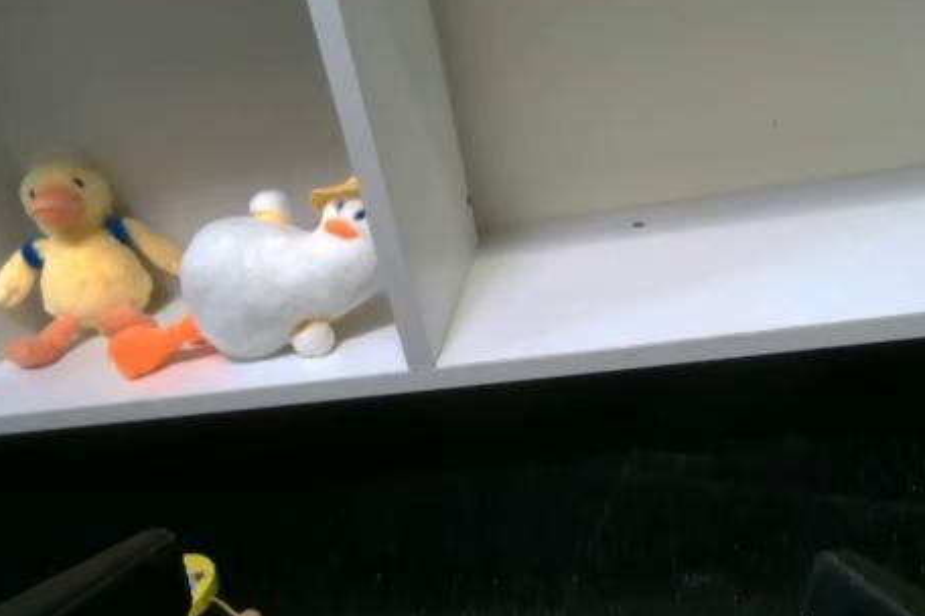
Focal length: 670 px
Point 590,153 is 0.04 m above the shelf.
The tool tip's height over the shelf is 0.08 m.
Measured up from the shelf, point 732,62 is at 0.09 m.
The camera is 0.15 m above the shelf.
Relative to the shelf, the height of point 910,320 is 0.00 m.
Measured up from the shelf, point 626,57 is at 0.10 m.
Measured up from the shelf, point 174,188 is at 0.07 m.
